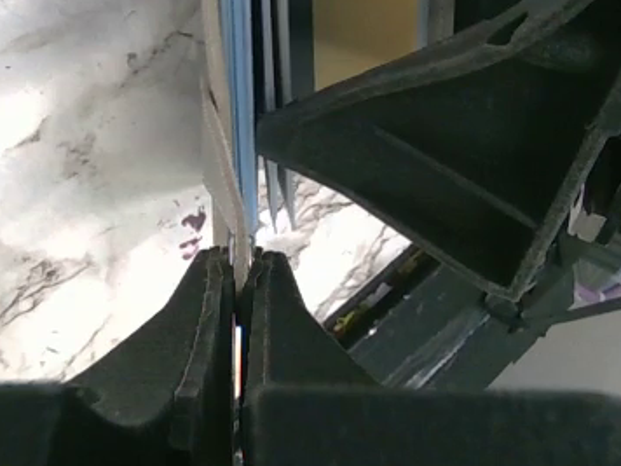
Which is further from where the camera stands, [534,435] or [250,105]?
[250,105]

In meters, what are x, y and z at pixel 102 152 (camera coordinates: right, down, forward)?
(-0.069, -0.027, 0.223)

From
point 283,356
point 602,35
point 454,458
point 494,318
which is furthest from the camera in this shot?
point 494,318

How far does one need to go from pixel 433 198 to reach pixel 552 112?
1.52 inches

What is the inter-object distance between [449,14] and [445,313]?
8.54 inches

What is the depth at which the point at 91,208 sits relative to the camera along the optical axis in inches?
9.02

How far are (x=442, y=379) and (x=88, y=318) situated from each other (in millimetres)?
237

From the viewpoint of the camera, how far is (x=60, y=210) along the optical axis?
222 millimetres

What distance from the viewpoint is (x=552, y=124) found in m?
0.151

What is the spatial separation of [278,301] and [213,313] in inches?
0.45

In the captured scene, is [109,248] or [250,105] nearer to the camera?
[250,105]

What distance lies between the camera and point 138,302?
0.258 m

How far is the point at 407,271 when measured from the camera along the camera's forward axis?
1.182ft

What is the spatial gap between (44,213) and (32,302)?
1.28 inches

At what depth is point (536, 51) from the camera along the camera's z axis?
0.135 m

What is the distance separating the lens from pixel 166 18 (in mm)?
218

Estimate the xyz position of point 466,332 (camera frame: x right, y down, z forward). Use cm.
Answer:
(9.1, 5.8, 41.3)

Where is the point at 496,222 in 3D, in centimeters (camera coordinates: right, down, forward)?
(4.6, -0.3, 17.2)

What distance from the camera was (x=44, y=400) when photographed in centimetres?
3.4

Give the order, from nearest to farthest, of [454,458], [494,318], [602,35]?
[454,458], [602,35], [494,318]

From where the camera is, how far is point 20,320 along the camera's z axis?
0.752 feet

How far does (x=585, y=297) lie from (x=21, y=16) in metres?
0.426

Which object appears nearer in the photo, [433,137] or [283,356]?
[283,356]
